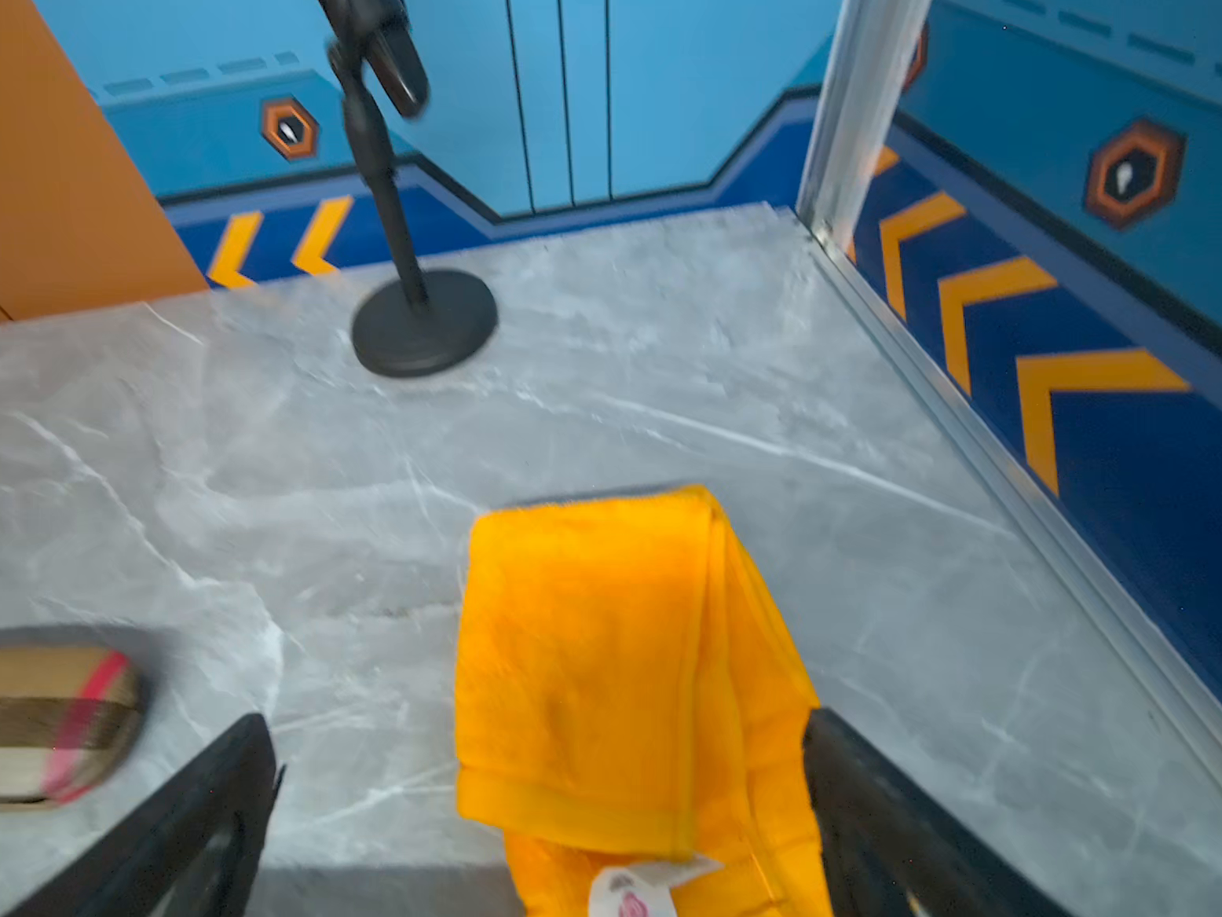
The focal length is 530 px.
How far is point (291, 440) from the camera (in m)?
0.364
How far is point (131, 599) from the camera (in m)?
0.298
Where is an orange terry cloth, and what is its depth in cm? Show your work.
Pixel: (635, 698)
Edge pixels: (456, 724), (817, 700)
Apparent size = sqrt((817 - 456)**2 + (724 - 700)**2) = 362 px
Actual size ~ 14.0 cm
Distance from the camera = focal length * actual size / apparent size = 530 * 14.0 / 362 = 20.5 cm
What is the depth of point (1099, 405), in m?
0.292
